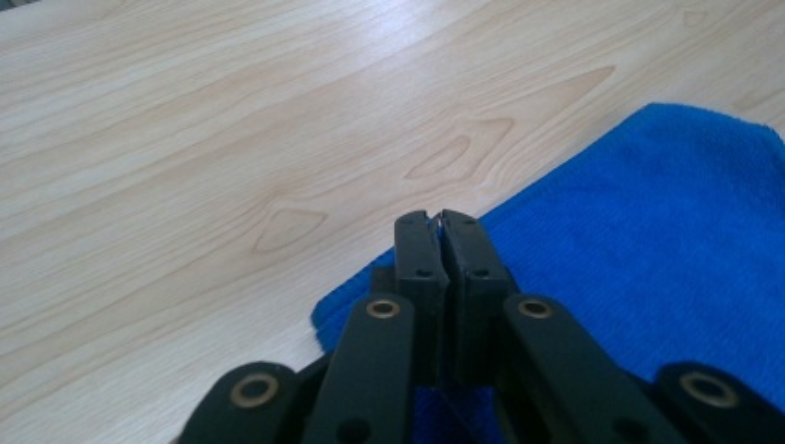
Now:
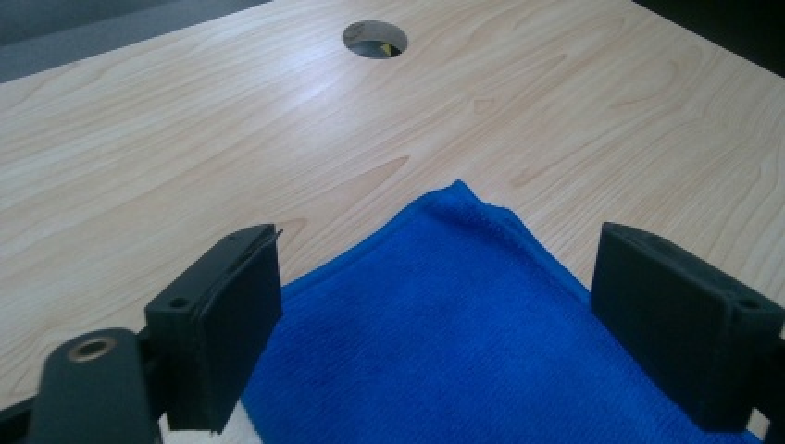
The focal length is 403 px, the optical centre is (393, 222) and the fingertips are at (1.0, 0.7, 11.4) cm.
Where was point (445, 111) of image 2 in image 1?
[651, 21]
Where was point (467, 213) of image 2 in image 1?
[711, 125]
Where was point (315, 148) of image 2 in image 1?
[511, 49]
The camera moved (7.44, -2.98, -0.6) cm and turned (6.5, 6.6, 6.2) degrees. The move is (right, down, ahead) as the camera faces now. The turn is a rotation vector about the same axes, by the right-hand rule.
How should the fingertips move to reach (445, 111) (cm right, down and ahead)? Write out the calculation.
In image 1: (651, 21)
Lens distortion: small
Without the rotation = (651, 21) rotated by (-6.5, -6.6, -6.2) degrees = (561, 64)
Parallax in x = 561 - 445 = 116 px
Pixels from centre = 561 - 393 = 168 px
Depth = (focal length × move right - pixels from centre × move ahead) / parallax = (403 × 7.44 - 168 × (-0.6)) / 116 = (2998.32 - (-100.8)) / 116 = 3099.12 / 116 = 26.7 cm
Right of the camera = (x - centre x) × depth / focal length = (445 - 393) × 26.7 / 403 = 3.4 cm
Down from the camera = (y - centre y) × depth / focal length = (111 - 222) × 26.7 / 403 = -7.4 cm
From the fingertips = (right, down, depth) - fingertips = (3.4, -7.4, 26.7) - (1.0, 0.7, 11.4) = (2.4, -8.1, 15.3) cm
If I closed now, would that point be between the fingertips? no
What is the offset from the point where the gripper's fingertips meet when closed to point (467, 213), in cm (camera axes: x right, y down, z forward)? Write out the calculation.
In image 1: (711, 125)
Lens distortion: small
Without the rotation = (711, 125) rotated by (-6.5, -6.6, -6.2) degrees = (627, 150)
Parallax in x = 627 - 467 = 160 px
Pixels from centre = 627 - 393 = 234 px
Depth = (focal length × move right - pixels from centre × move ahead) / parallax = (403 × 7.44 - 234 × (-0.6)) / 160 = (2998.32 - (-140.4)) / 160 = 3138.72 / 160 = 19.6 cm
Right of the camera = (x - centre x) × depth / focal length = (467 - 393) × 19.6 / 403 = 3.6 cm
Down from the camera = (y - centre y) × depth / focal length = (213 - 222) × 19.6 / 403 = -0.4 cm
From the fingertips = (right, down, depth) - fingertips = (3.6, -0.4, 19.6) - (1.0, 0.7, 11.4) = (2.6, -1.1, 8.2) cm
If I closed now, would that point be between the fingertips? no
